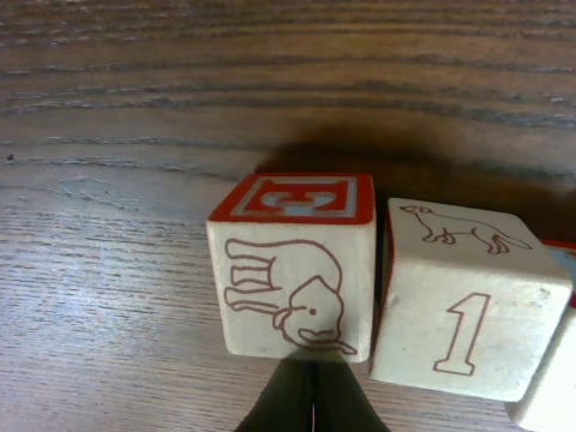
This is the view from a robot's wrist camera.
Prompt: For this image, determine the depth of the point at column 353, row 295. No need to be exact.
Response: About 0.07 m.

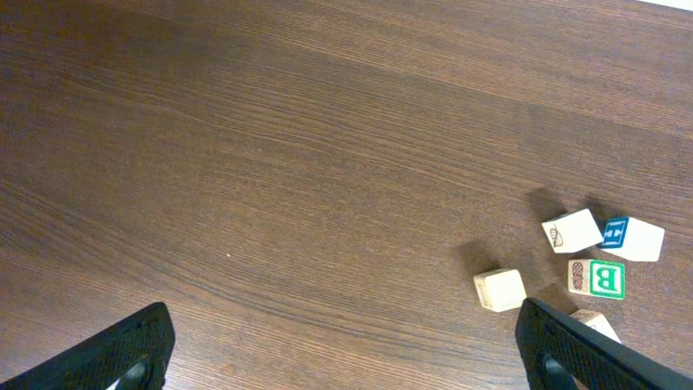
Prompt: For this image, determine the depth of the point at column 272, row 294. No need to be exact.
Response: About 0.33 m.

